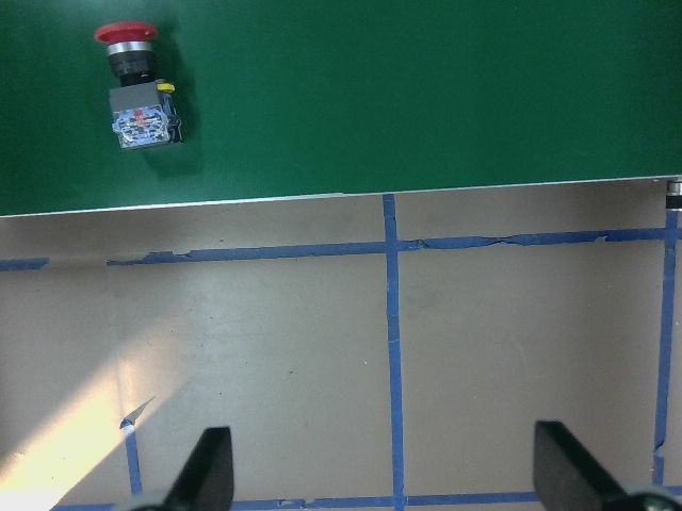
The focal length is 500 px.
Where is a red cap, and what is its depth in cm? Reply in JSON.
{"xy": [124, 31], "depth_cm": 32.4}
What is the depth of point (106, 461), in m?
0.463
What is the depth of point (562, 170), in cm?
34.2
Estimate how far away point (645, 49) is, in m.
0.332
